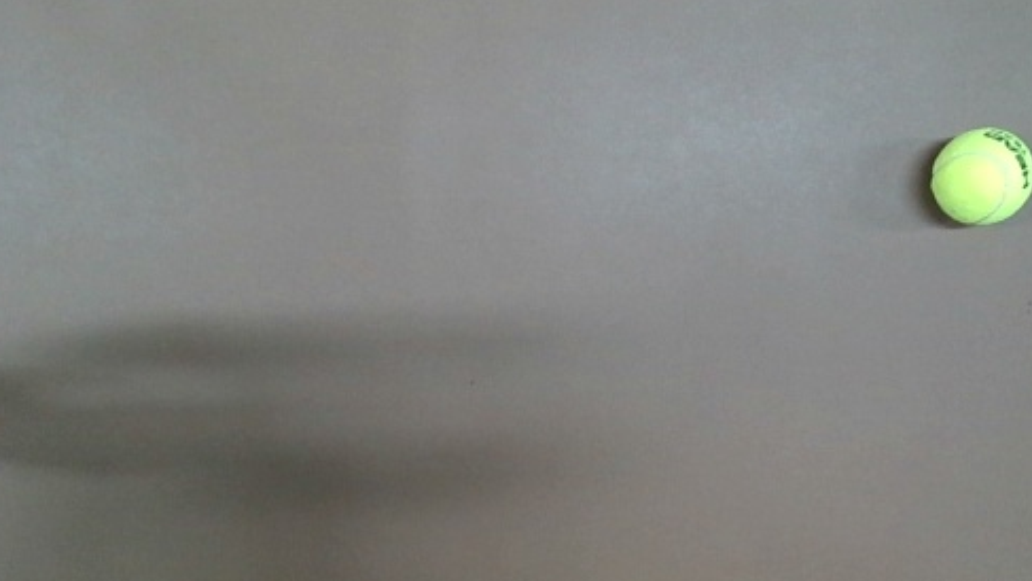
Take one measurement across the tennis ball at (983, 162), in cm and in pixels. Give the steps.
True size: about 6.4 cm
Opposite edges: (983, 128), (983, 223)
Apparent size = 223 - 128 = 95 px
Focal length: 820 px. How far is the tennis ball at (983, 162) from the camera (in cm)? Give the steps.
Distance from the camera = focal length * true size / apparent size = 820 * 6.4 / 95 = 55.2 cm
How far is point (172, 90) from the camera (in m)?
0.598
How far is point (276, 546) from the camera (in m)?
0.662
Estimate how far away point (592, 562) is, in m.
0.661
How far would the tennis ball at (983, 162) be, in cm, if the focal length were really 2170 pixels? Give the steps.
Distance from the camera = focal length * true size / apparent size = 2170 * 6.4 / 95 = 146.2 cm
